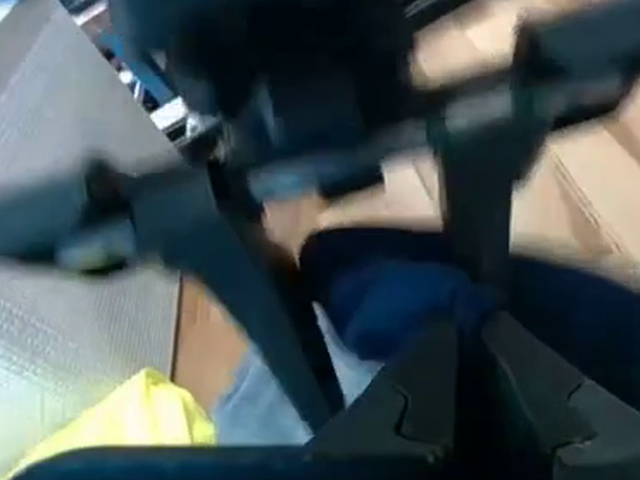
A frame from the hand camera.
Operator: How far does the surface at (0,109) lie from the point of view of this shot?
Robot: Around 400 mm
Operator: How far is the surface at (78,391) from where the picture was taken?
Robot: Around 355 mm
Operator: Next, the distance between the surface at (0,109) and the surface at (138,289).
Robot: Around 149 mm
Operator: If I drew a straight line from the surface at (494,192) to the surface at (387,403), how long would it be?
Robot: Around 83 mm
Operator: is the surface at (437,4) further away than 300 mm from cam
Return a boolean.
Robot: True
